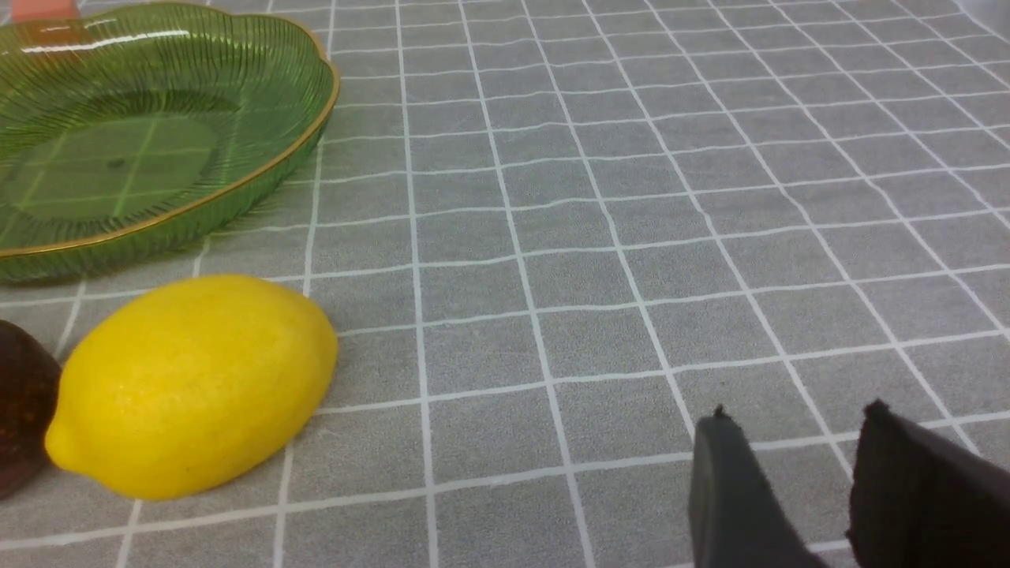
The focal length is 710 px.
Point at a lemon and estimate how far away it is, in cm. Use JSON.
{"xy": [194, 381], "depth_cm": 21.2}
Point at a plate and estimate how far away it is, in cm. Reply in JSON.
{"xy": [170, 97], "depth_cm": 43.9}
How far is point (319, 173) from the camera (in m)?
0.382
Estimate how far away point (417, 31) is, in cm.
52.1
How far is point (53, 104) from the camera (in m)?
0.423
